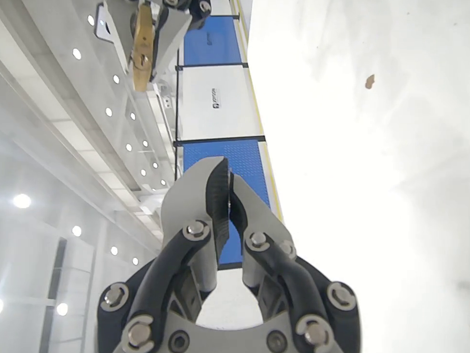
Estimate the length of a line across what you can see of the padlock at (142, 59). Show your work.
True size ≈ 5.2 cm
Edge pixels: (140, 91), (146, 4)
Size in the image = sqrt((146 - 140)^2 + (91 - 4)^2) = 87 px
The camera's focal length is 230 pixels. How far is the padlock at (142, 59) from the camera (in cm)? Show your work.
Depth = focal length * true size / size in the image = 230 * 5.2 / 87 = 13.7 cm
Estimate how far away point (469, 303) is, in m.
0.128
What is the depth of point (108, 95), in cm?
550.4
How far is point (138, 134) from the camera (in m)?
6.317
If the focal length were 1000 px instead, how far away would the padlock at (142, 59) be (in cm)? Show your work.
Depth = focal length * true size / size in the image = 1000 * 5.2 / 87 = 59.8 cm
